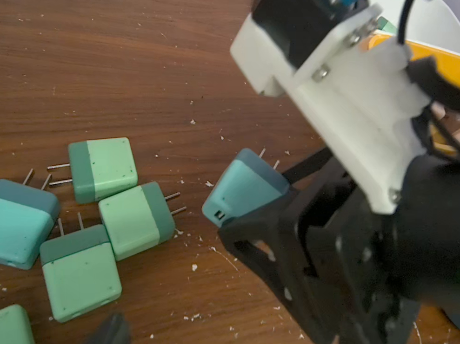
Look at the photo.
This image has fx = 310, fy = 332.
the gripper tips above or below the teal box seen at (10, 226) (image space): below
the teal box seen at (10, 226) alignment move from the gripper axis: left: 14.0 cm, down: 4.7 cm
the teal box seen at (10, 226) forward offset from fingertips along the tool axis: 9.4 cm
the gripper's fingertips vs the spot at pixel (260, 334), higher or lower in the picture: higher
